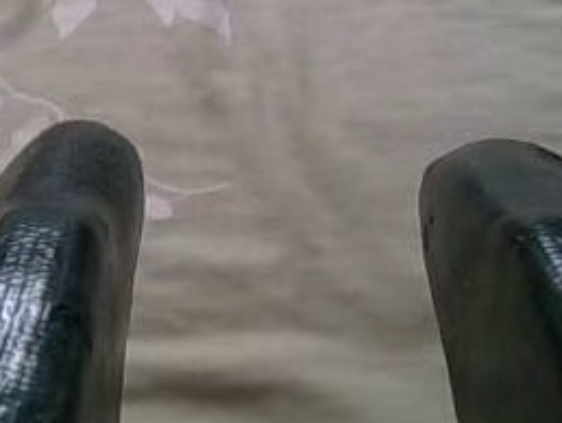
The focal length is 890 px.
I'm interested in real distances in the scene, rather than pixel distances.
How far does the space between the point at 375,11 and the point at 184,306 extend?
127 mm

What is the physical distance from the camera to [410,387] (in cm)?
23.3

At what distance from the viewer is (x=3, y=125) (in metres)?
0.270

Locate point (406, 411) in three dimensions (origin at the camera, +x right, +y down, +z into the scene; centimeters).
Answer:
(3.1, 5.0, 23.0)

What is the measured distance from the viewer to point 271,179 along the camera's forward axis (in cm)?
26.4

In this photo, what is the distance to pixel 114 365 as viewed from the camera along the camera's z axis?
0.250 ft

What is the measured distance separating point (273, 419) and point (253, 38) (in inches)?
5.08

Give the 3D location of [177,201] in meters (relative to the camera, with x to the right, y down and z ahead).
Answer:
(-0.031, -0.003, 0.259)

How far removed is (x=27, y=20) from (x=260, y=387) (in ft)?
0.498

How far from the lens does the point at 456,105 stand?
28.1cm

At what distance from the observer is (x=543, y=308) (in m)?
0.070

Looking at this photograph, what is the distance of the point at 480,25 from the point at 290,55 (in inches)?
2.62

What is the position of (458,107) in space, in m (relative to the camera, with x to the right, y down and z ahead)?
(0.056, -0.033, 0.281)

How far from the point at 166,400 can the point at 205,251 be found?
43mm

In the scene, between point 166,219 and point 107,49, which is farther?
point 107,49

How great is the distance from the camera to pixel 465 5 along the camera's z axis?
11.99 inches

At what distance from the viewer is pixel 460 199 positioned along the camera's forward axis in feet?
0.297

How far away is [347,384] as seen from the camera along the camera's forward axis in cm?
23.3

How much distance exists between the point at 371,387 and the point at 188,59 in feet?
0.399
